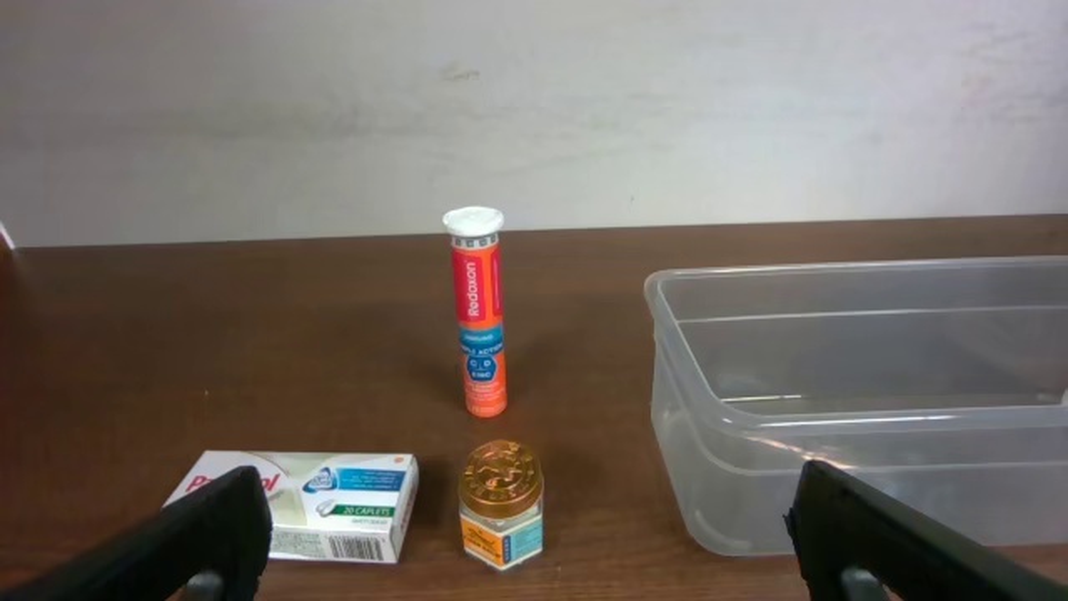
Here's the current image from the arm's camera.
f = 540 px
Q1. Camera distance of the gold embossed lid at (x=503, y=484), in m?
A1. 0.25 meters

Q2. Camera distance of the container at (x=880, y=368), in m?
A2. 0.35 meters

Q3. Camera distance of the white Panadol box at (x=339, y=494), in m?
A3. 0.27 meters

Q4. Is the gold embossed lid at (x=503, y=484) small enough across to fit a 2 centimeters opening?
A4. no

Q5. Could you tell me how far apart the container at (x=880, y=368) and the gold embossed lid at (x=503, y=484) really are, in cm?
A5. 27 centimeters

